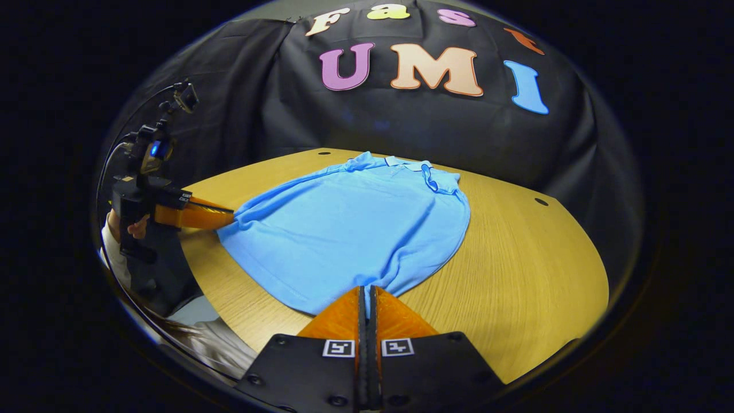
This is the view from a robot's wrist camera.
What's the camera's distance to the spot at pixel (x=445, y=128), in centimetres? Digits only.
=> 58.6
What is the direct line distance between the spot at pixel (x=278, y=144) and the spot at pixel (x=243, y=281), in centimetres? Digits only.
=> 96.5
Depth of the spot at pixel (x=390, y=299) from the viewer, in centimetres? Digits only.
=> 11.8
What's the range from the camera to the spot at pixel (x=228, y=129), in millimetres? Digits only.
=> 670
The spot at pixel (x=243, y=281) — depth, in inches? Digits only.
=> 5.8
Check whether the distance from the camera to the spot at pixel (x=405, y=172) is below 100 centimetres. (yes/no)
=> yes
